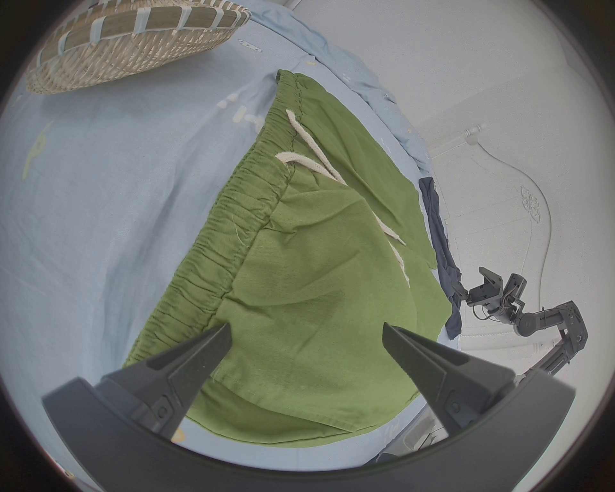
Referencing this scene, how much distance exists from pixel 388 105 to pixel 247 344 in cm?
82.4

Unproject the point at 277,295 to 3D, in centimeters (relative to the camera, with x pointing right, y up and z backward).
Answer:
(-1.9, -3.1, -10.1)

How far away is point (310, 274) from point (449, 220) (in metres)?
1.134

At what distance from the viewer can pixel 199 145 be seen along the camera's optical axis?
9.7cm

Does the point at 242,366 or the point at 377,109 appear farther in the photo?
the point at 377,109

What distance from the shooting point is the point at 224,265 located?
90 mm

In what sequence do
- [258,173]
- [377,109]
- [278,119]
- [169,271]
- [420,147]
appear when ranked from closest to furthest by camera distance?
1. [169,271]
2. [258,173]
3. [278,119]
4. [377,109]
5. [420,147]

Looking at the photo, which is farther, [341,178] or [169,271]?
[341,178]

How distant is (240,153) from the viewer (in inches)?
4.65

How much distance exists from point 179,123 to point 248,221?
0.333 feet

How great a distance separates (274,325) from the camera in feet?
0.327

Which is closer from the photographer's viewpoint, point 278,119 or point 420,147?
point 278,119

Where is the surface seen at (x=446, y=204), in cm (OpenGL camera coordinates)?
(88.8, 26.9, -85.5)

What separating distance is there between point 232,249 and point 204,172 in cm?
6.0

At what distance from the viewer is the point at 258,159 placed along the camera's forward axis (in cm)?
10.4

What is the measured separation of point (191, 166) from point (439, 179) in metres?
1.380

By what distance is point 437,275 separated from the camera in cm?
42.6

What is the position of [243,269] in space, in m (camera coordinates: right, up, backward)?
(-0.038, -0.014, -0.095)

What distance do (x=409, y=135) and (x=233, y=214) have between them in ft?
2.725

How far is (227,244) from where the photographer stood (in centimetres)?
9.0

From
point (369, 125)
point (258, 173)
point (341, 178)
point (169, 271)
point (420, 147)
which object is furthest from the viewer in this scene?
point (420, 147)

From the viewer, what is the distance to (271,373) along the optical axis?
0.296 feet

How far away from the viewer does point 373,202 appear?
18.4cm
